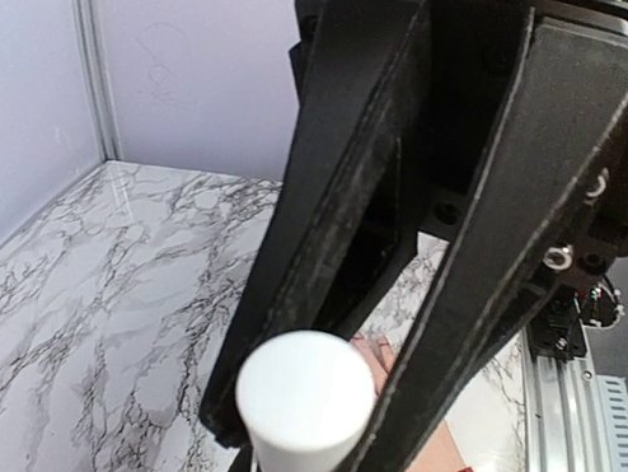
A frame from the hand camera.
* **viewer distance to the spot at pixel x=178, y=251:** 53.1 cm
* **range the spot at pixel x=343, y=131 to the spot at pixel x=206, y=318:** 41.2 cm
* **camera depth of the spot at pixel x=206, y=318:** 44.2 cm
* **3D dist the spot at pixel x=109, y=274 to the spot at pixel x=132, y=311:** 7.8 cm
* **greater camera distance (the spot at pixel x=618, y=392, the spot at pixel x=109, y=274):** The spot at pixel x=109, y=274
